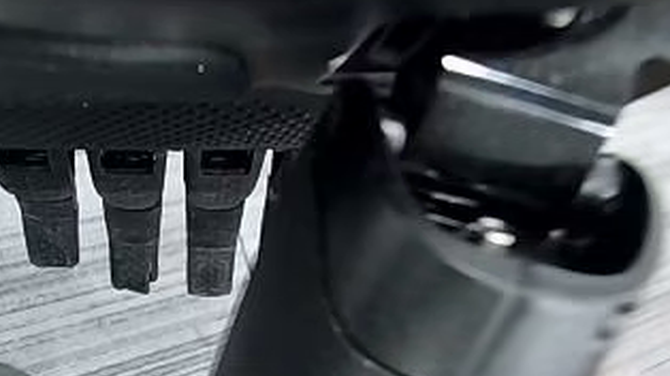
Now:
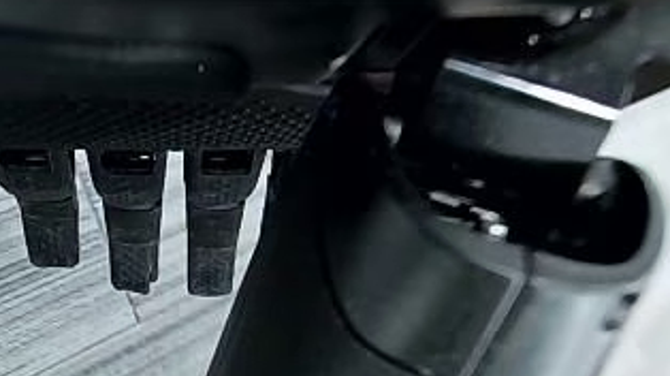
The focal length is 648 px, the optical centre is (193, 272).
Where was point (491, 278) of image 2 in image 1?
on the gripper
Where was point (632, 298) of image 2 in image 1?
on the gripper
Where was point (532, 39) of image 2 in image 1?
on the gripper
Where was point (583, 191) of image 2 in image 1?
on the gripper
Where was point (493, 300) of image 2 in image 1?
on the gripper
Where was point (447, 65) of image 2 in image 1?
on the gripper
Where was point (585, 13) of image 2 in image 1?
on the gripper
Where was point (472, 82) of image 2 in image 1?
on the gripper
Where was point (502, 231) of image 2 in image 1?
on the gripper
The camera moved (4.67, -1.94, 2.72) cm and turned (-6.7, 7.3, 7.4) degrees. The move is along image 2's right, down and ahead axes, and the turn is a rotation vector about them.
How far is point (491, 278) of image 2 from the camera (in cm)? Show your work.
In image 1: it moves with the camera, so can't triangulate
Depth by eye ≈ 5.2 cm
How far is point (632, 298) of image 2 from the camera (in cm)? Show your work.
In image 1: it moves with the camera, so can't triangulate
Depth by eye ≈ 5.8 cm
